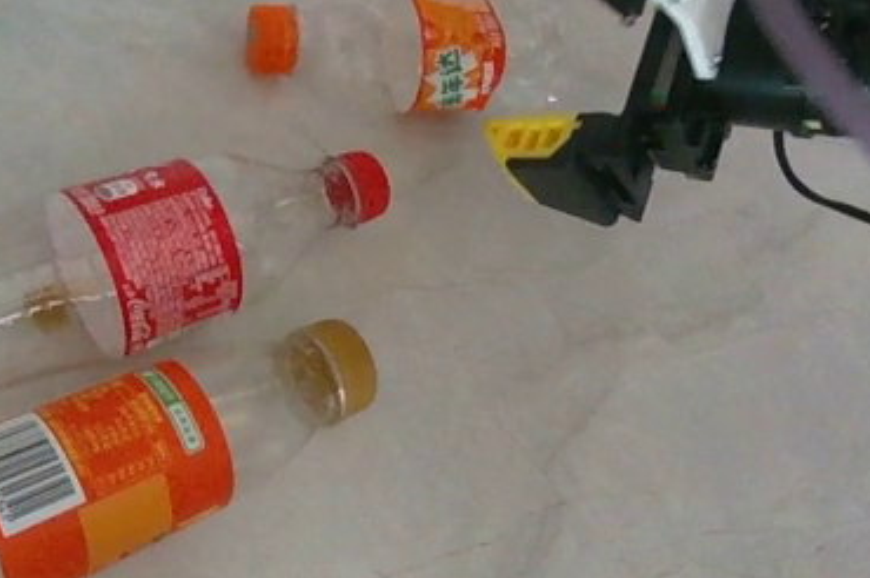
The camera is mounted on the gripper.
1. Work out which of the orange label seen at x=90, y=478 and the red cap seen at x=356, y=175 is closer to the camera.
the orange label
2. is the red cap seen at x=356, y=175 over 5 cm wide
no
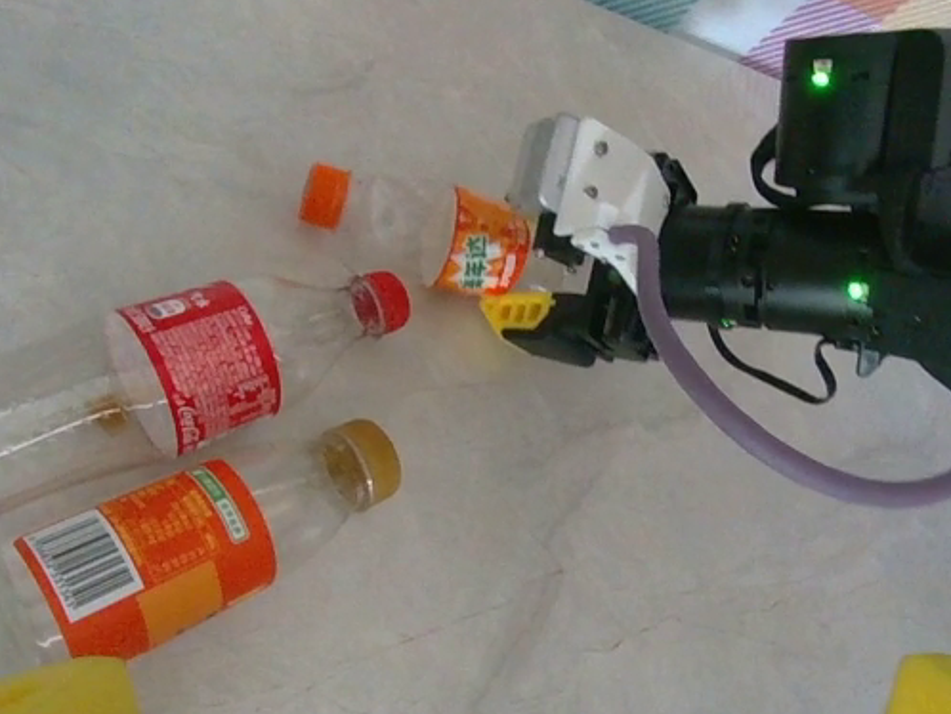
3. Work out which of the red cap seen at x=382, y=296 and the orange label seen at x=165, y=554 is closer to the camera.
the orange label
